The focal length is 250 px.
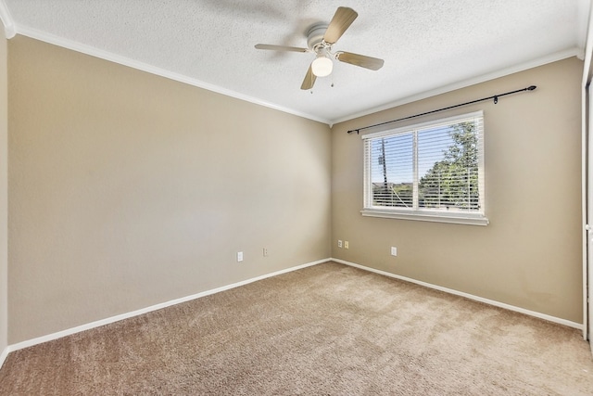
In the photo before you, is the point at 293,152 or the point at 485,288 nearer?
the point at 485,288

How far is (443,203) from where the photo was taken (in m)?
3.15

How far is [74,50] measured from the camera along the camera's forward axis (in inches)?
87.0

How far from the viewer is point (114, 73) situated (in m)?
2.40

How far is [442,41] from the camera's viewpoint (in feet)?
7.19

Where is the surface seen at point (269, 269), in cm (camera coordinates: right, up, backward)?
(-39, -102, -364)

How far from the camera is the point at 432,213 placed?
321cm

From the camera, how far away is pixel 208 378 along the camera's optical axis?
1669mm

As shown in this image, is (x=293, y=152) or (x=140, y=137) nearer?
(x=140, y=137)

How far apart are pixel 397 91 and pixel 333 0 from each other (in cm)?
182

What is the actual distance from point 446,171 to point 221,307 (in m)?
3.04

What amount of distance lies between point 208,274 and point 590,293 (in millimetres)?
3540

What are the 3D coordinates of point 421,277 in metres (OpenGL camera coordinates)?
(1.63, -1.04, -3.33)

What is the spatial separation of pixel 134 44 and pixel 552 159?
3937 millimetres

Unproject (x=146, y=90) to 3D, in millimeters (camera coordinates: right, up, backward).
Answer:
(-1523, 1094, -2594)

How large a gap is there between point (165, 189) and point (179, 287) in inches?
42.5

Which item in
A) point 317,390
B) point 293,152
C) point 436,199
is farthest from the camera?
point 293,152

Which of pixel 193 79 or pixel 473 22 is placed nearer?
pixel 473 22

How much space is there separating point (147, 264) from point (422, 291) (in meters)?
3.13

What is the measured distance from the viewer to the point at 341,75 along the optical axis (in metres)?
2.78

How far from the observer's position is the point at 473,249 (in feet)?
9.46

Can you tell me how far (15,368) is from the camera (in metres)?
1.75

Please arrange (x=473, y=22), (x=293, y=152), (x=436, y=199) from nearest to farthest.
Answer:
(x=473, y=22)
(x=436, y=199)
(x=293, y=152)
